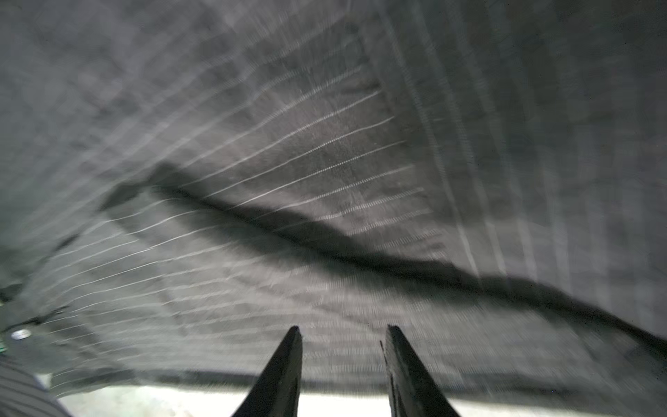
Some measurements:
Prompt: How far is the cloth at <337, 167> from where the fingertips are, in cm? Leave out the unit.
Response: 7.5

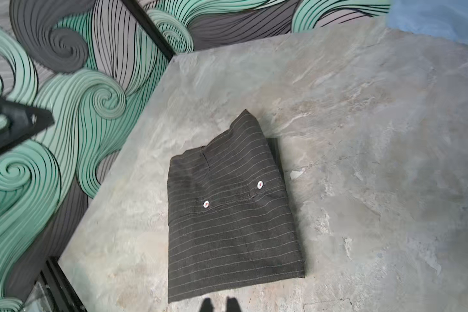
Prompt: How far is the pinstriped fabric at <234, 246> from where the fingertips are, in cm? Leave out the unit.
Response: 25.4

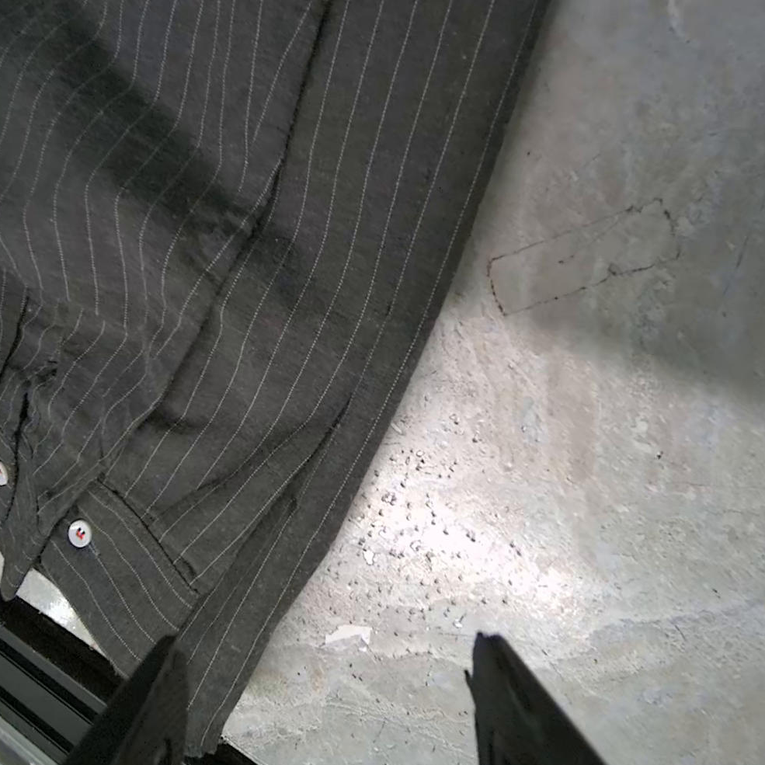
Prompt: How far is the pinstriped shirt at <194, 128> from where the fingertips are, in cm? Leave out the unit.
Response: 18.0

